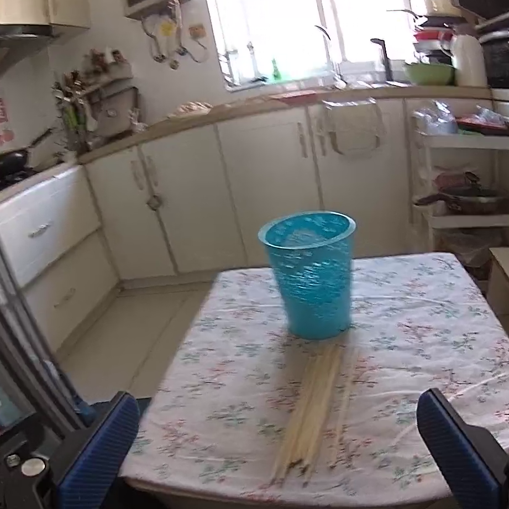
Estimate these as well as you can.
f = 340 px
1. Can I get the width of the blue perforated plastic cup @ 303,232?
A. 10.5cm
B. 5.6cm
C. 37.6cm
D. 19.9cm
A
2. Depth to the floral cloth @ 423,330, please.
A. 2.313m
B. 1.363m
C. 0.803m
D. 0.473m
D
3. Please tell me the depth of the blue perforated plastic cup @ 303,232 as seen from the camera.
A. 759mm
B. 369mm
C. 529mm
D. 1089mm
C
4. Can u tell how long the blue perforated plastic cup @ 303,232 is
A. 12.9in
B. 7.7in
B
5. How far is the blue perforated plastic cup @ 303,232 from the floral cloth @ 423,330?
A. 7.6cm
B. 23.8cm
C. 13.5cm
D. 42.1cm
B
